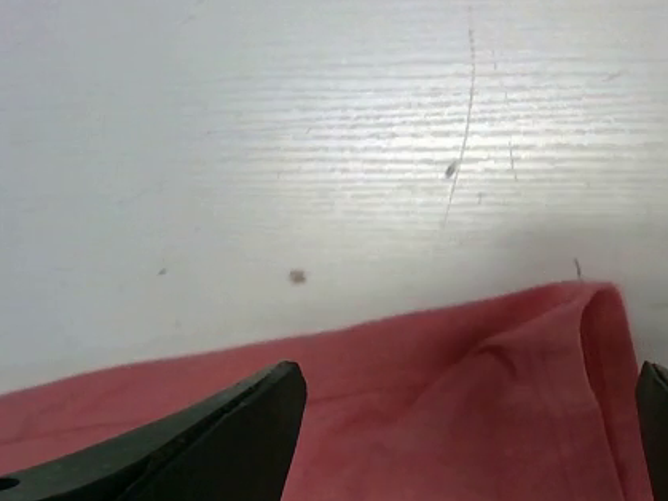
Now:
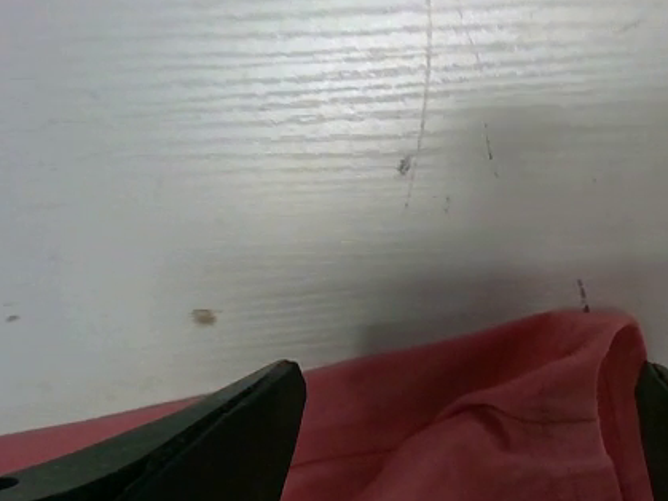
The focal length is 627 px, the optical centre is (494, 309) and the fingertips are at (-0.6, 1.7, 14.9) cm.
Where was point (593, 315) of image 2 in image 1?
[587, 286]
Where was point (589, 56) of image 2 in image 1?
[585, 96]
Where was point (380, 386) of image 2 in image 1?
[419, 334]
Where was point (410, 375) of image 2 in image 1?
[444, 326]
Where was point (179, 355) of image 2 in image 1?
[277, 305]
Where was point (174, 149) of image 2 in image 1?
[288, 153]
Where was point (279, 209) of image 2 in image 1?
[359, 199]
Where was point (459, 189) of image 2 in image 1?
[489, 188]
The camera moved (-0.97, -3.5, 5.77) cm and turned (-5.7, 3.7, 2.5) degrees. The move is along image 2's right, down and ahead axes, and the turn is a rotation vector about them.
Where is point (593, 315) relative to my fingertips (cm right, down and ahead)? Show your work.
In image 1: (587, 286)
Lens distortion: small
Corrected for the turn = (587, 286) rotated by (5.7, -3.7, -2.5) degrees = (544, 220)
Disparity in y = 220 - 315 = -95 px
Pixels from centre = 220 - 309 = -89 px
Depth = (focal length * move down - pixels from centre * move ahead) / disparity = (627 * (-3.5) - (-89) * 5.77) / (-95) = (-2194.5 - (-513.53)) / (-95) = -1680.97 / (-95) = 17.7 cm
Right of the camera = (x - centre x) * depth / focal length = (593 - 494) * 17.7 / 627 = 2.8 cm
Down from the camera = (y - centre y) * depth / focal length = (315 - 309) * 17.7 / 627 = 0.2 cm
From the fingertips = (right, down, depth) - fingertips = (2.8, 0.2, 17.7) - (-0.6, 1.7, 14.9) = (3.4, -1.5, 2.8) cm
Between the fingers? no
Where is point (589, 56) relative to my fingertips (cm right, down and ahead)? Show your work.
In image 1: (585, 96)
Lens distortion: small
Corrected for the turn = (585, 96) rotated by (5.7, -3.7, -2.5) degrees = (536, 22)
Disparity in x = 536 - 589 = -53 px
Pixels from centre = 536 - 494 = 42 px
Depth = (focal length * move right - pixels from centre * move ahead) / disparity = (627 * (-0.97) - 42 * 5.77) / (-53) = (-608.19 - 242.34) / (-53) = -850.53 / (-53) = 16.0 cm
Right of the camera = (x - centre x) * depth / focal length = (589 - 494) * 16.0 / 627 = 2.4 cm
Down from the camera = (y - centre y) * depth / focal length = (56 - 309) * 16.0 / 627 = -6.5 cm
From the fingertips = (right, down, depth) - fingertips = (2.4, -6.5, 16.0) - (-0.6, 1.7, 14.9) = (3.0, -8.2, 1.1) cm
Between the fingers? no
